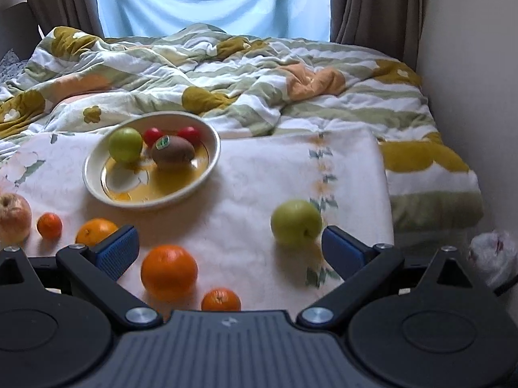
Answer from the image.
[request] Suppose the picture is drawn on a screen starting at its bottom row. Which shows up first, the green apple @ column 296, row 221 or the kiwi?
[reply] the green apple
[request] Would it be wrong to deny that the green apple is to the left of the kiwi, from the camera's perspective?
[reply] no
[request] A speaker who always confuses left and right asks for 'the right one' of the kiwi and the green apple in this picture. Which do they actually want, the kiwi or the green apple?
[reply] the kiwi
